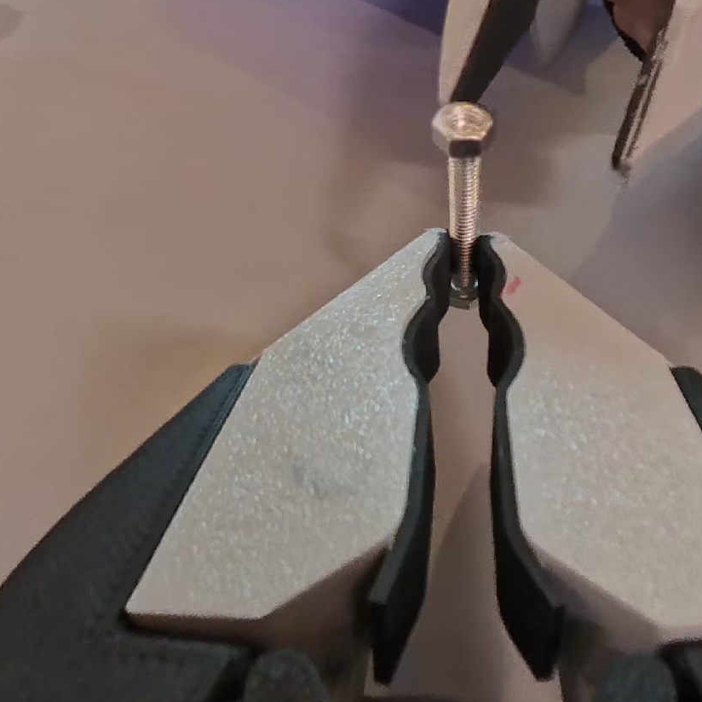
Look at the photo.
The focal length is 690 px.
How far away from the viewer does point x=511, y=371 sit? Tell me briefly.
Point x=511, y=371 sits 9.8 centimetres from the camera.

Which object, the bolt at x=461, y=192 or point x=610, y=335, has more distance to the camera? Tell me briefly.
Of the bolt at x=461, y=192 and point x=610, y=335, the camera is farther from the bolt at x=461, y=192.

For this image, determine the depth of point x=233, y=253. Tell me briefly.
Point x=233, y=253 lies at roughly 23.6 centimetres from the camera.

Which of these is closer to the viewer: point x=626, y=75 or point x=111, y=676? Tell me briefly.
Of point x=626, y=75 and point x=111, y=676, the one in front from the camera's view is point x=111, y=676.

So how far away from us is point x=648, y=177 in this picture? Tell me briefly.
Looking through the camera, point x=648, y=177 is about 24.8 centimetres away.

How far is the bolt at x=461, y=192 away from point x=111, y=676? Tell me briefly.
The direct distance between the bolt at x=461, y=192 and point x=111, y=676 works out to 8.8 centimetres.

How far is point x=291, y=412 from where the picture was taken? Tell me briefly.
The distance between the lens and point x=291, y=412 is 9.1 centimetres.

